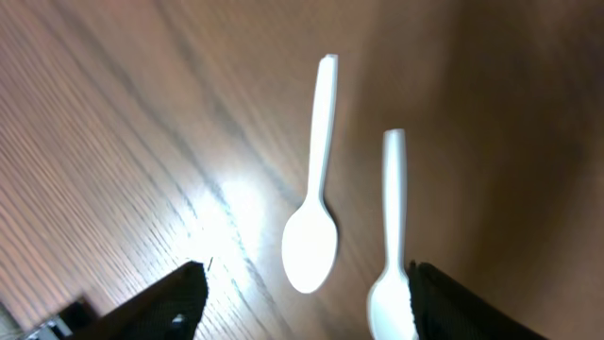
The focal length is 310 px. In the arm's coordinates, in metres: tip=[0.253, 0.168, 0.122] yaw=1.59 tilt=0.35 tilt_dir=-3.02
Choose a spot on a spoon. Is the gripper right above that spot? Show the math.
Spoon: at (309, 245)
Spot straight below the gripper: (309, 196)
Error right in the image ≈ 0.000 m
Error up in the image ≈ -0.036 m
Image right, in the arm's axes = (cos(yaw), sin(yaw)) = (cos(1.59), sin(1.59)) = (-0.019, 1.000)
Image up, in the arm's axes = (-sin(yaw), cos(yaw)) = (-1.000, -0.019)
Move = error right × image right + error up × image up = 0.000 × (-0.019, 1.000) + (-0.036) × (-1.000, -0.019) = (0.036, 0.001) m
Goal = tip + move = (0.253, 0.168) + (0.036, 0.001) = (0.289, 0.169) m
Length of the move = √(0.036² + 0.001²) = 0.036 m
Lined up (within 0.02 m)? 0.036 ≥ 0.02, so no
